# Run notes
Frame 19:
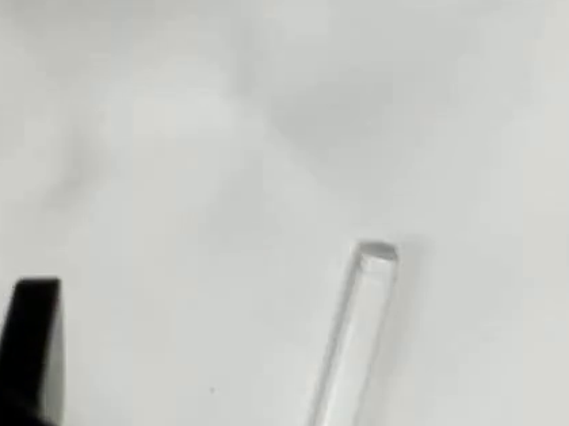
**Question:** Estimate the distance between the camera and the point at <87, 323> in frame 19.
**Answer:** Somewhere near 44.5 cm.

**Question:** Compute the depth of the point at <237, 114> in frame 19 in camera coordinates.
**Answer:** It's about 42.2 cm away.

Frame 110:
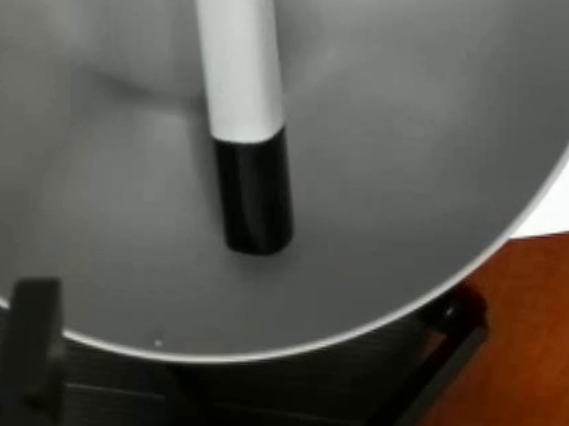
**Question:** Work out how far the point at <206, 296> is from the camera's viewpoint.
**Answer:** 27.1 cm or so.

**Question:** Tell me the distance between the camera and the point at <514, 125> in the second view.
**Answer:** Around 25.4 cm.

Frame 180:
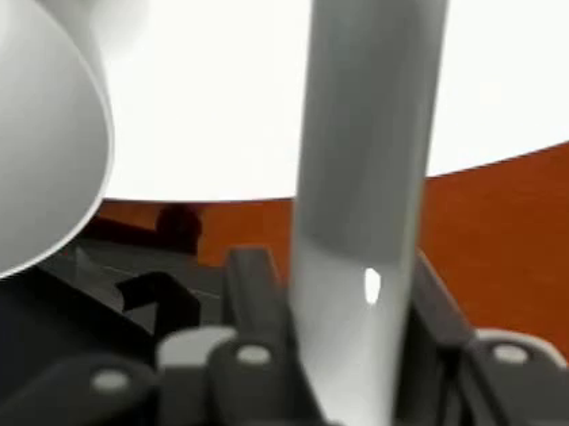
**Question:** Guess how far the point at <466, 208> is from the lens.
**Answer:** Close to 182.4 cm.

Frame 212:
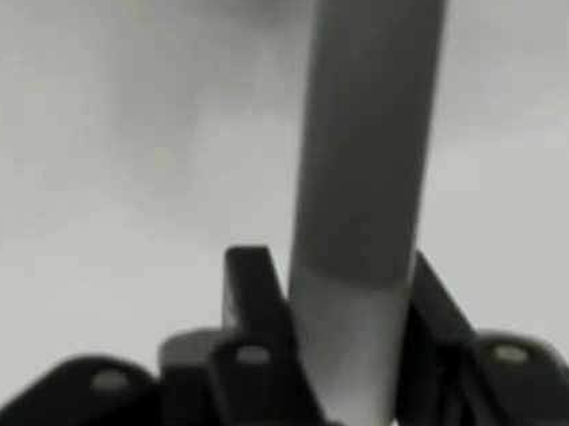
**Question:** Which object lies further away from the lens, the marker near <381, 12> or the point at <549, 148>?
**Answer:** The point at <549, 148>.

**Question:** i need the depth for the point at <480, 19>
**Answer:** That's 23.2 cm.

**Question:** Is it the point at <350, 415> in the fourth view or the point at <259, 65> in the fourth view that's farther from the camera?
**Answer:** My answer is the point at <259, 65> in the fourth view.

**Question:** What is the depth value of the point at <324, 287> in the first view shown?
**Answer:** The camera is 43.9 cm from the point at <324, 287> in the first view shown.

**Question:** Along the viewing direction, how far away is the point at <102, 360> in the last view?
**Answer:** 12.1 cm or so.

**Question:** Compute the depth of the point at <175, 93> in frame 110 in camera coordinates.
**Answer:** Somewhere near 29.3 cm.

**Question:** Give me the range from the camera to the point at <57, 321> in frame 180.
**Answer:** 110.0 cm, roughly.

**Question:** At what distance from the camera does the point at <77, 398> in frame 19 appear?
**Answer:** Around 45.5 cm.

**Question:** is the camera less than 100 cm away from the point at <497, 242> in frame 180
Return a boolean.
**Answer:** false

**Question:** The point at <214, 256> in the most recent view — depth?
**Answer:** The point at <214, 256> in the most recent view sits about 28.3 cm away.

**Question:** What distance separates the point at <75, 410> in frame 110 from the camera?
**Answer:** 134.4 cm from the camera.

